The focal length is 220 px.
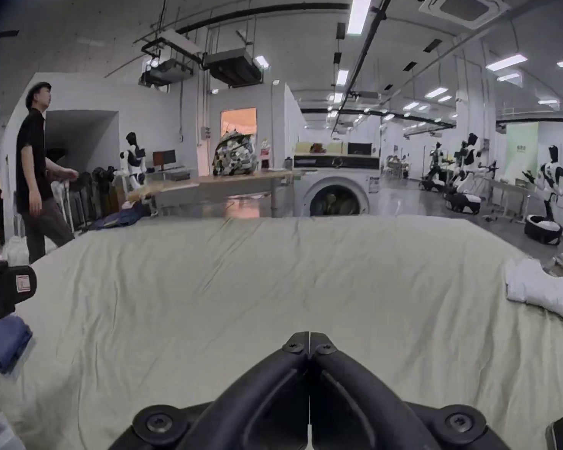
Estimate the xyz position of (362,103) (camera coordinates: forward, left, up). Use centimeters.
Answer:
(686.9, -284.3, 459.0)

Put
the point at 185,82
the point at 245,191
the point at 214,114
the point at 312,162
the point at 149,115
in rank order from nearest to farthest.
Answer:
the point at 245,191 → the point at 312,162 → the point at 149,115 → the point at 185,82 → the point at 214,114

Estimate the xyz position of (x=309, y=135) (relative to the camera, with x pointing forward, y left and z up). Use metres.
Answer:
(7.516, -0.954, 3.303)

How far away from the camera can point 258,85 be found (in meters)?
5.640

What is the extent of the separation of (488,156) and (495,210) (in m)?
2.197

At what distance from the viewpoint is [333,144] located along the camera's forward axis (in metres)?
7.201

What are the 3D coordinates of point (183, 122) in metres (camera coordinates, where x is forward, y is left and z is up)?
(5.545, 2.920, 2.972)

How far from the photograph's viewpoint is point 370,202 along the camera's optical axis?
139.9 cm

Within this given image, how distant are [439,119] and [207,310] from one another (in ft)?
29.616

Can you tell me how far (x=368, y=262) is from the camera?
0.515m

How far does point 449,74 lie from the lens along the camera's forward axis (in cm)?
439.5

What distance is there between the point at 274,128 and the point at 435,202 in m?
4.787

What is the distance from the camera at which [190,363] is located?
26.5 cm

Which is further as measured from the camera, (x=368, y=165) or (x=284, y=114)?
(x=284, y=114)

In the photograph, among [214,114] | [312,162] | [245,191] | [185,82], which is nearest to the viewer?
[245,191]

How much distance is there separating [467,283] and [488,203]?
227.49 inches

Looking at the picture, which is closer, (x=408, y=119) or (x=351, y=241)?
(x=351, y=241)

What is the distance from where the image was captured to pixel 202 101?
5573mm

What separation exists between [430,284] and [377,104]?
8.439m

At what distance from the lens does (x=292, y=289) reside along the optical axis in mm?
435

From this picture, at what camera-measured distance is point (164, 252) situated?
25.13 inches

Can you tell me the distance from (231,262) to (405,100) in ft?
28.742

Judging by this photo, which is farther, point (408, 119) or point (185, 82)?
point (408, 119)
